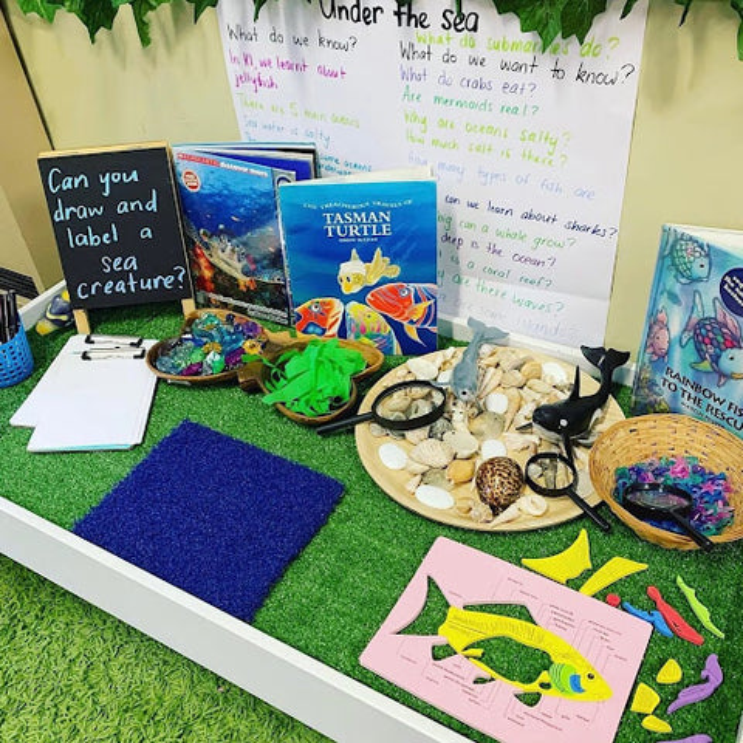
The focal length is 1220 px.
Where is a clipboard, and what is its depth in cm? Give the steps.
Pixel: (90, 397)
Edges: (27, 446), (155, 342)
Span in pixels = sqrt((155 - 27)^2 + (446 - 342)^2) = 165 px
Real span ≈ 27.2 cm
Distance = focal length * real span / span in pixels = 1220 * 27.2 / 165 = 201.1 cm
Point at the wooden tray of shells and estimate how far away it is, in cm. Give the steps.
Pixel: (477, 441)
Edges: (369, 469), (616, 404)
Span in pixels = sqrt((616 - 369)^2 + (469 - 404)^2) = 255 px
Real span ≈ 38.6 cm
Distance = focal length * real span / span in pixels = 1220 * 38.6 / 255 = 184.7 cm
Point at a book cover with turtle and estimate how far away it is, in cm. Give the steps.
Pixel: (364, 257)
Edges: (338, 178), (395, 353)
Span in pixels = sqrt((395 - 338)^2 + (353 - 178)^2) = 184 px
Real span ≈ 29.6 cm
Distance = focal length * real span / span in pixels = 1220 * 29.6 / 184 = 196.3 cm
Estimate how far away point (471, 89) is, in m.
1.81
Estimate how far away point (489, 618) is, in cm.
164.2
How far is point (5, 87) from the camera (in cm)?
213.9
